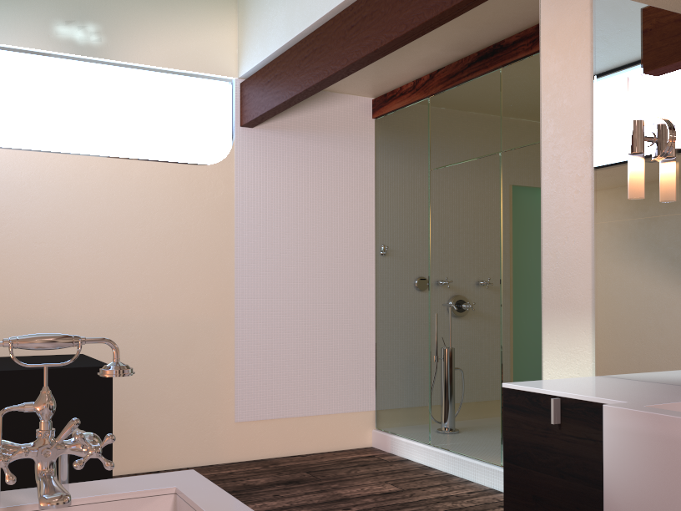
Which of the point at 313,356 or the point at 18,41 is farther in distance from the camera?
the point at 313,356

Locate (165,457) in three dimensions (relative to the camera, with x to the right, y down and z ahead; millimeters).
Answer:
(-1094, 1266, 4558)

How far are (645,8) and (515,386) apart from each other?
1.11 metres

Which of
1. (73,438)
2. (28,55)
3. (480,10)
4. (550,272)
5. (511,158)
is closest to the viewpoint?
(73,438)

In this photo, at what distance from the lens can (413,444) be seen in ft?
15.8

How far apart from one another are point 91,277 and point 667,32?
11.2 feet

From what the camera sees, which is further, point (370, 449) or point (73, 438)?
point (370, 449)

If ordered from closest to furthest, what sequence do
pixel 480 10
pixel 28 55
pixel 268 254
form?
pixel 480 10 → pixel 28 55 → pixel 268 254

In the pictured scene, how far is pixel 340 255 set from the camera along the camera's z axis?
520cm

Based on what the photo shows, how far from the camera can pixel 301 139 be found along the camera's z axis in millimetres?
5122

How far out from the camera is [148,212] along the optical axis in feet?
15.0

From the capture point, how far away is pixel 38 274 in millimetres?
4246

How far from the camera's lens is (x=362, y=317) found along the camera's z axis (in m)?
5.26

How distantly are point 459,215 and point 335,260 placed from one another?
41.6 inches

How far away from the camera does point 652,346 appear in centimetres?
201

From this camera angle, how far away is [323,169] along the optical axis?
5.18 meters

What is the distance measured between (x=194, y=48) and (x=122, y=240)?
134cm

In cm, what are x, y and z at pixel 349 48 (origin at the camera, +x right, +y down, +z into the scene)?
(4, -100, 365)

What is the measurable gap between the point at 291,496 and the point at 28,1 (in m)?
3.21

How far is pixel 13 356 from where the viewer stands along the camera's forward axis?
137cm

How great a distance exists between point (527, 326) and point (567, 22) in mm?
1941

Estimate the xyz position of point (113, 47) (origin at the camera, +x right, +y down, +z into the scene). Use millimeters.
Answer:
(-1390, -1270, 4573)

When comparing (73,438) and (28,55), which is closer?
(73,438)
